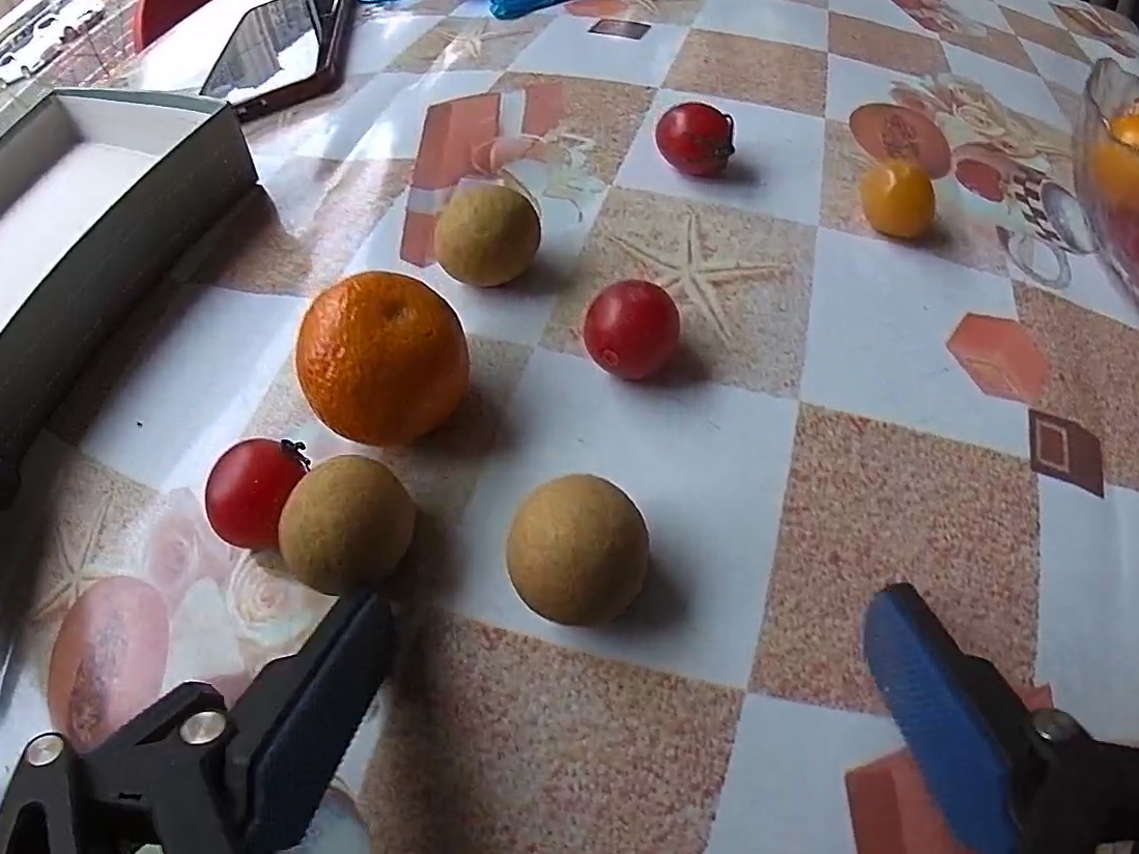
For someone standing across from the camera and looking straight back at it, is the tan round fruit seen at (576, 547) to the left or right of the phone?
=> Left
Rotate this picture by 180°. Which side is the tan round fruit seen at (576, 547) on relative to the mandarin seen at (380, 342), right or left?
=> Left
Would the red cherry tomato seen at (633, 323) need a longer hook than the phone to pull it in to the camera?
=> No
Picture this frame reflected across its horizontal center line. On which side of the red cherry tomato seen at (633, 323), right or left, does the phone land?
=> Left
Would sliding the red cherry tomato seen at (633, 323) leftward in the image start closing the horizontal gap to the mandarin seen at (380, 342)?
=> Yes
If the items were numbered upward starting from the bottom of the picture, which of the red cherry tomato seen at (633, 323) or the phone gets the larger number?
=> The phone
